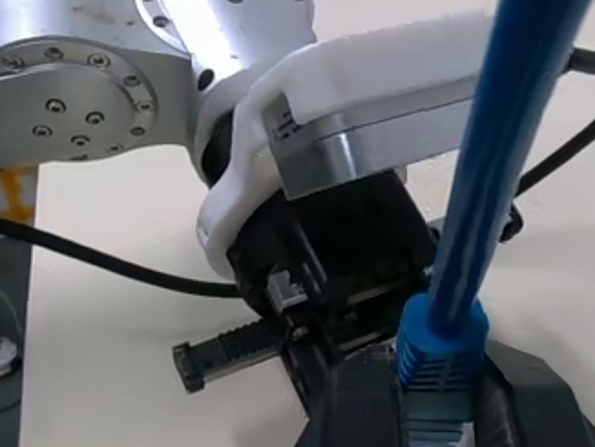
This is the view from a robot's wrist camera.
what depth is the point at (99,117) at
235 millimetres
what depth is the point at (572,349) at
247 millimetres
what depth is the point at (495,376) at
80 millimetres
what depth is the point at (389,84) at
142 millimetres
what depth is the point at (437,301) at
79 millimetres
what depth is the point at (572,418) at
71 millimetres
